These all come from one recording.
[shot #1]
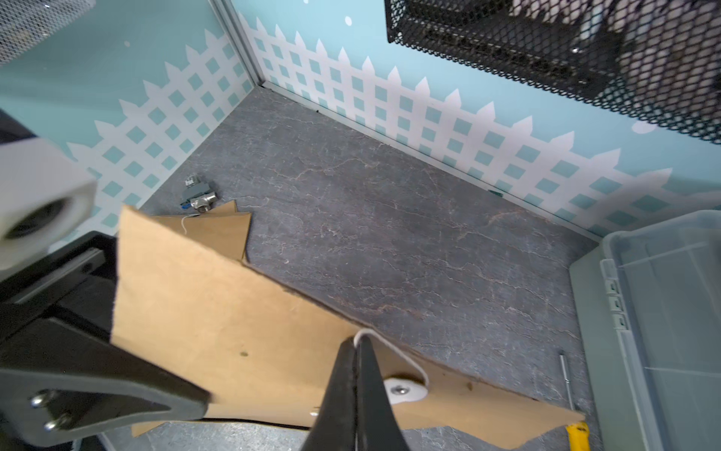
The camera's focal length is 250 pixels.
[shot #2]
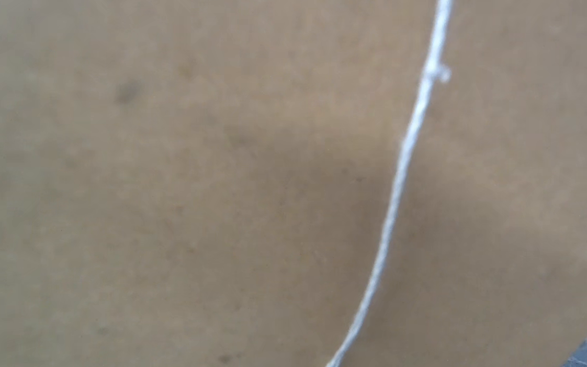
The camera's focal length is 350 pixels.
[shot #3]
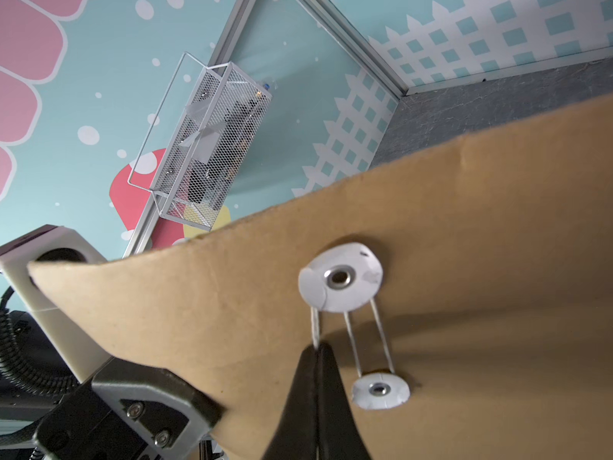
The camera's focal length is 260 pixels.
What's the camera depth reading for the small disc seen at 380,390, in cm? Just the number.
10.1
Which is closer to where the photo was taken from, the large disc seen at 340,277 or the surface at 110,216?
large disc seen at 340,277
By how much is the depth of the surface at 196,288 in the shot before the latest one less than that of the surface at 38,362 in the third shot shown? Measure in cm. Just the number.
11.8
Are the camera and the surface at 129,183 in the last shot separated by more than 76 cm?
No.
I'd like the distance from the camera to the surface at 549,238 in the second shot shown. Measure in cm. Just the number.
6.8
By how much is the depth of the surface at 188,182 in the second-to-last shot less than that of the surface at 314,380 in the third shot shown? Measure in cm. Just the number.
2.1
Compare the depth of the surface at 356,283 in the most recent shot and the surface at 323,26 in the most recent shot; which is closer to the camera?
surface at 356,283 in the most recent shot
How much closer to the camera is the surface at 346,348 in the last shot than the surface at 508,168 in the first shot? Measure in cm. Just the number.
40.2
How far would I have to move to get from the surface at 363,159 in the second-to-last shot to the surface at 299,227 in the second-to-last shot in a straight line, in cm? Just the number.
1.6
